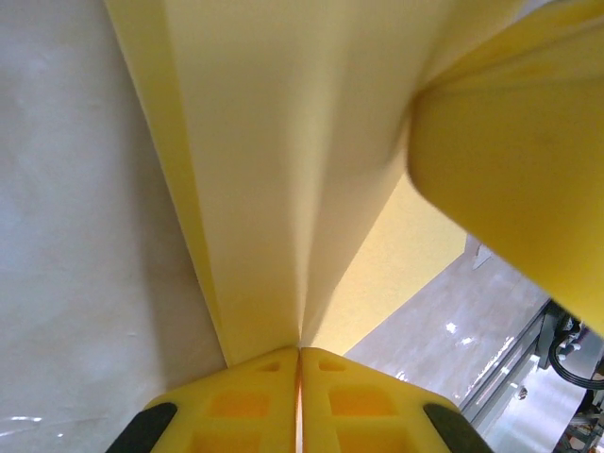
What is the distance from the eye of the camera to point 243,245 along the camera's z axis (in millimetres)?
67

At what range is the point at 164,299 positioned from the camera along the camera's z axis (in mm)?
64

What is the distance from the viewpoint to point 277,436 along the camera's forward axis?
0.056 m

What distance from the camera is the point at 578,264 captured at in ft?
0.139

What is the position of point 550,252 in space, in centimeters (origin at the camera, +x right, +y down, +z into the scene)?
(3.1, 0.3, 4.5)

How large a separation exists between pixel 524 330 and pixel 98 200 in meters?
0.277

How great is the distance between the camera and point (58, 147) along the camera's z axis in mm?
47

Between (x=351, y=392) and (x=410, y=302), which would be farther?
(x=410, y=302)

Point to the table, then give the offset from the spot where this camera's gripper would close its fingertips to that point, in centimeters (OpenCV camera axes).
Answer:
(75, 283), offset (-3.3, -2.6, -4.0)

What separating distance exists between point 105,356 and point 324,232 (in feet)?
0.155

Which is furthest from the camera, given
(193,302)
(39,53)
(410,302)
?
(410,302)

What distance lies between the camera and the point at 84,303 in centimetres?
5.6

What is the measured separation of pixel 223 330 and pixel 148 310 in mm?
17

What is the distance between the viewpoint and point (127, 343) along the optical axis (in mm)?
62

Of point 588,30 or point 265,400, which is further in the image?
point 265,400

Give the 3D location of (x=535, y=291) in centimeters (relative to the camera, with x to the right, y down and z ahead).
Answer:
(15.0, 3.9, 23.0)

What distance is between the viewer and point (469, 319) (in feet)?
0.557

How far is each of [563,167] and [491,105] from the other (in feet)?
0.034
